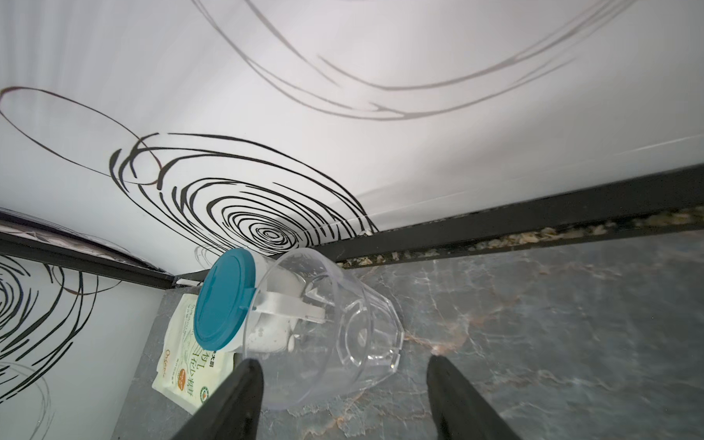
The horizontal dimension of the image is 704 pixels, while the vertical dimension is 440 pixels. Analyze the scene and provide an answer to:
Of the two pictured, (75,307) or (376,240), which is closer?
(376,240)

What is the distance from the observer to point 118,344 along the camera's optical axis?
1.734 ft

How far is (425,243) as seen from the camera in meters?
0.233

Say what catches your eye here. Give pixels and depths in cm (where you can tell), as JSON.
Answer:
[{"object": "clear glass", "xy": [342, 324]}, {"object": "lidded mug", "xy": [224, 300], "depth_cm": 22.1}]

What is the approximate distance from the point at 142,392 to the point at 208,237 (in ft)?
0.969

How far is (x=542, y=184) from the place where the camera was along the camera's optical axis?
7.28 inches

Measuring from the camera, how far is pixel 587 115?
140 millimetres

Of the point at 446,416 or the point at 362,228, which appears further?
the point at 362,228

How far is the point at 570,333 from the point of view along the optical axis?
5.70 inches

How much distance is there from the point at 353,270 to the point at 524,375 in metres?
0.145

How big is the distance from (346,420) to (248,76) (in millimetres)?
236

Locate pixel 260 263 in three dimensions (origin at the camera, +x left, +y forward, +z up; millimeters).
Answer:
(83, 236, -37)

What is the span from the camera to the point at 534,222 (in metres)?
0.189

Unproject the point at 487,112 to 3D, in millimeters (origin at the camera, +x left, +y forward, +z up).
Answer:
(-75, 148, 56)

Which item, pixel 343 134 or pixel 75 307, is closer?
pixel 343 134

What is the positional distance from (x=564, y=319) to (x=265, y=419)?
0.262m

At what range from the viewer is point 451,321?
0.183 m

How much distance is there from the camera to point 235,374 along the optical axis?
8.1 cm
